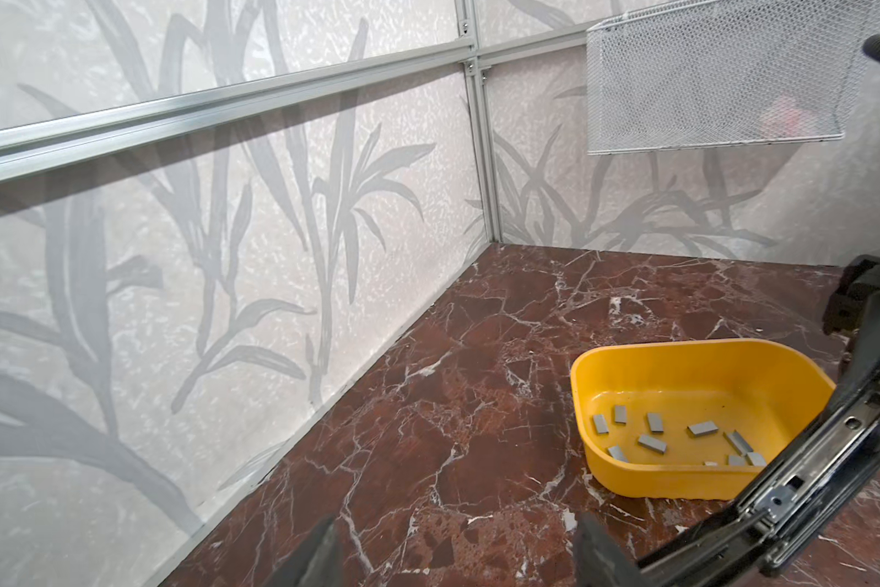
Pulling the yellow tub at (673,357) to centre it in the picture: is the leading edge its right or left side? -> Left.
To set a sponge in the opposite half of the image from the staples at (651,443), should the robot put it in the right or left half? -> Left.
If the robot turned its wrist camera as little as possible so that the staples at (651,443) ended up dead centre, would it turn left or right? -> Right.
